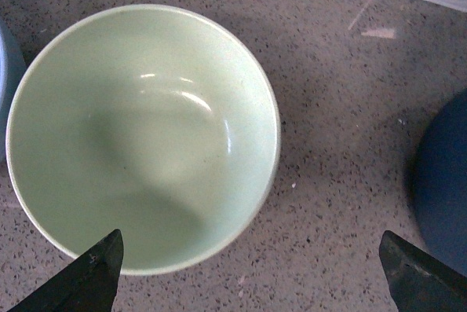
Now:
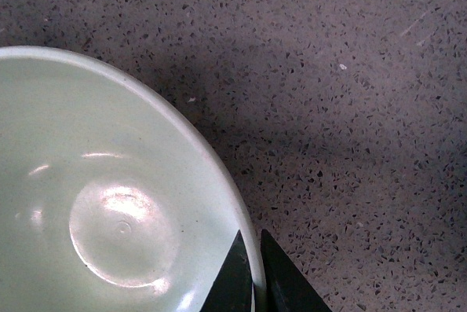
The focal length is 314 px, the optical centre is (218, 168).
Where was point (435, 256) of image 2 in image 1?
[370, 178]
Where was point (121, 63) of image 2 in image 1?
hidden
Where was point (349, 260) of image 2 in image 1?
[308, 184]
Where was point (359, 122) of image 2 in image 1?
[309, 85]
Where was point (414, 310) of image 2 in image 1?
[356, 218]
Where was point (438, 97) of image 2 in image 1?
[365, 65]
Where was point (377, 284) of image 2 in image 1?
[329, 200]
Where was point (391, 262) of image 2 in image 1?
[338, 183]
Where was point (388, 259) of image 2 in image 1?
[336, 182]
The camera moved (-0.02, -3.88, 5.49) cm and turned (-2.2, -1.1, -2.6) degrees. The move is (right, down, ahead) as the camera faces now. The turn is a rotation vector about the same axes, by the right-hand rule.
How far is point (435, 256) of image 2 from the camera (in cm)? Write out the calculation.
In image 1: (370, 178)
Lens distortion: small
Corrected for the turn = (370, 178) rotated by (2.2, 1.1, 2.6) degrees = (377, 173)
Parallax in y = 173 - 256 = -83 px
Pixels from centre = 173 - 168 = 5 px
Depth = (focal length * move down - pixels from centre * move ahead) / parallax = (314 * (-3.88) - 5 * 5.49) / (-83) = (-1218.32 - 27.45) / (-83) = -1245.77 / (-83) = 15.0 cm
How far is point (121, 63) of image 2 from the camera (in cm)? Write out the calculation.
In image 1: hidden, so can't triangulate
Depth by eye ≈ 15.6 cm
